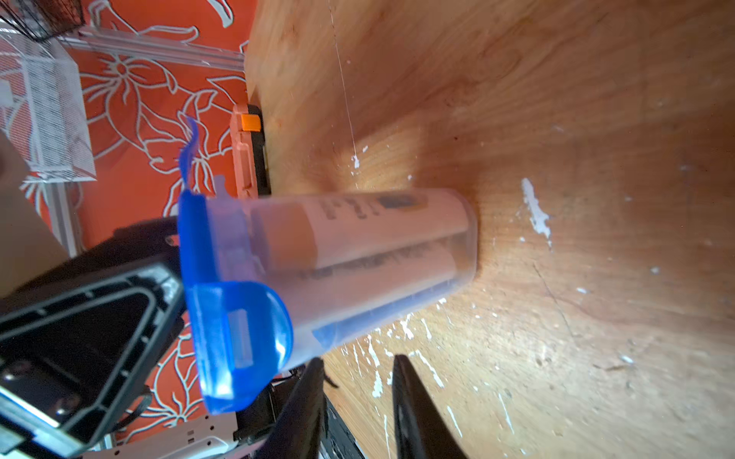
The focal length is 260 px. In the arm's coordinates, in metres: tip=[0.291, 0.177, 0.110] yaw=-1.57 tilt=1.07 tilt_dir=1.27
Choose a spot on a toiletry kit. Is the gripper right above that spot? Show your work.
Toiletry kit: pixel (381, 226)
Where the gripper would land: (513, 304)
Error right in the picture ≈ -0.028 m
Error up in the picture ≈ 0.043 m
Picture right, in the arm's axes = (cos(yaw), sin(yaw)) = (cos(-1.57), sin(-1.57)) = (0.001, -1.000)
Picture up, in the arm's axes = (-sin(yaw), cos(yaw)) = (1.000, 0.001)
Move = error right · picture right + error up · picture up = -0.028 · (0.001, -1.000) + 0.043 · (1.000, 0.001) = (0.043, 0.028) m
Goal = tip + move = (0.291, 0.177) + (0.043, 0.028) = (0.334, 0.205) m
Distance to move = √(0.043² + 0.028²) = 0.051 m
Lined up (within 0.02 m)? 0.051 ≥ 0.02, so no
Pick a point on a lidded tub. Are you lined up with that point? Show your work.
Lidded tub: pixel (358, 254)
Where the gripper would land: (513, 304)
Error right in the picture ≈ -0.023 m
Error up in the picture ≈ 0.034 m
Picture right, in the arm's axes = (cos(yaw), sin(yaw)) = (cos(-1.57), sin(-1.57)) = (0.001, -1.000)
Picture up, in the arm's axes = (-sin(yaw), cos(yaw)) = (1.000, 0.001)
Move = error right · picture right + error up · picture up = -0.023 · (0.001, -1.000) + 0.034 · (1.000, 0.001) = (0.034, 0.023) m
Goal = tip + move = (0.291, 0.177) + (0.034, 0.023) = (0.325, 0.200) m
Distance to move = √(0.034² + 0.023²) = 0.041 m
Lined up (within 0.02 m)? 0.041 ≥ 0.02, so no
